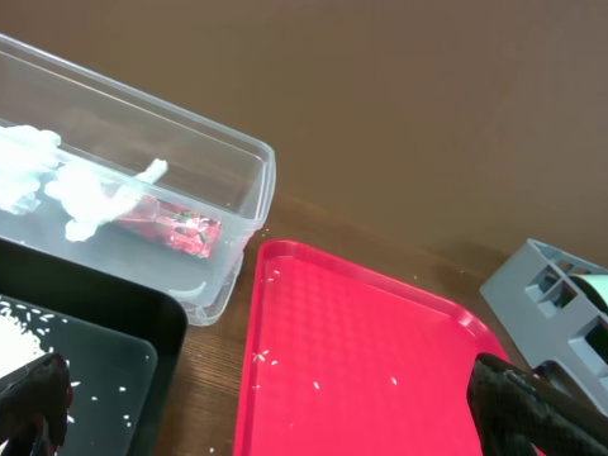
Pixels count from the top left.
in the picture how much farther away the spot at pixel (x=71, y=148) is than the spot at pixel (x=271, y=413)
0.147 m

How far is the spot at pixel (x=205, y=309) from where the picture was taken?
0.343 m

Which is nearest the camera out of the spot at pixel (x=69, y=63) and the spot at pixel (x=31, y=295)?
The spot at pixel (x=31, y=295)

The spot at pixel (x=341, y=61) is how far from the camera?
0.542 m

